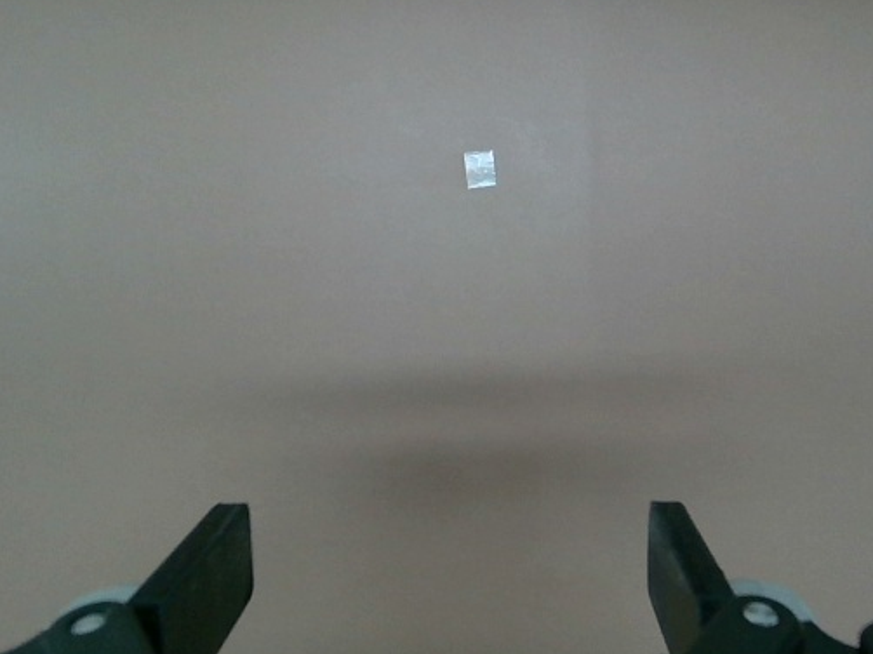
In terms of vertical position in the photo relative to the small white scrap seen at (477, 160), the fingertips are further down.
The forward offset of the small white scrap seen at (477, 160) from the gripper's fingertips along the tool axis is 0.406 m.
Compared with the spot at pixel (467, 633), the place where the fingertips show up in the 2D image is higher.
